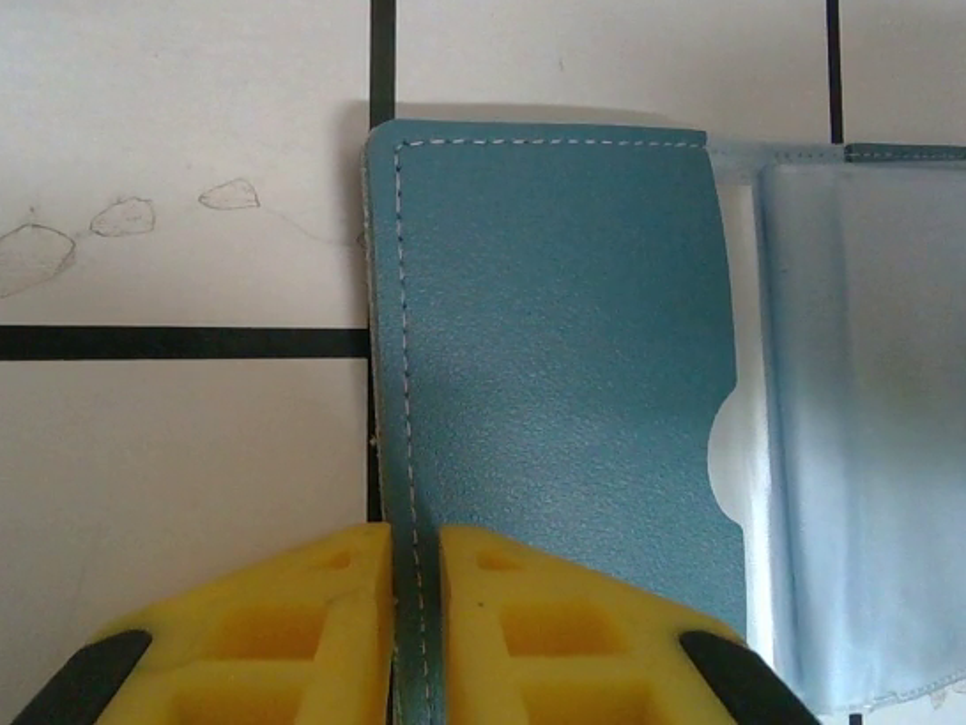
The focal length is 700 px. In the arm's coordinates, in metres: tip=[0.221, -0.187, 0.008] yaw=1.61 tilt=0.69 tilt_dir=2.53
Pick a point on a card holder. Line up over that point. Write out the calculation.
Card holder: pixel (563, 389)
Going straight down, the gripper lands at: (410, 559)
Gap right in the image ≈ 0.021 m
Gap up in the image ≈ 0.023 m
Image right, in the arm's axes = (cos(yaw), sin(yaw)) = (cos(1.61), sin(1.61)) = (-0.039, 0.999)
Image up, in the arm's axes = (-sin(yaw), cos(yaw)) = (-0.999, -0.039)
Move = gap right × image right + gap up × image up = 0.021 × (-0.039, 0.999) + 0.023 × (-0.999, -0.039) = (-0.024, 0.020) m
Goal = tip + move = (0.221, -0.187) + (-0.024, 0.020) = (0.197, -0.167) m
Length of the move = √((-0.024)² + 0.020²) = 0.031 m
Lined up already (within 0.02 m)? 0.031 ≥ 0.02, so no
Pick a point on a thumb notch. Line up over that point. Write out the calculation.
Thumb notch: pixel (731, 451)
Going straight down, the gripper lands at: (410, 559)
Gap right in the image ≈ 0.058 m
Gap up in the image ≈ 0.012 m
Image right, in the arm's axes = (cos(yaw), sin(yaw)) = (cos(1.61), sin(1.61)) = (-0.039, 0.999)
Image up, in the arm's axes = (-sin(yaw), cos(yaw)) = (-0.999, -0.039)
Move = gap right × image right + gap up × image up = 0.058 × (-0.039, 0.999) + 0.012 × (-0.999, -0.039) = (-0.014, 0.057) m
Goal = tip + move = (0.221, -0.187) + (-0.014, 0.057) = (0.207, -0.130) m
Length of the move = √((-0.014)² + 0.057²) = 0.059 m
Lined up already (within 0.02 m)? 0.059 ≥ 0.02, so no
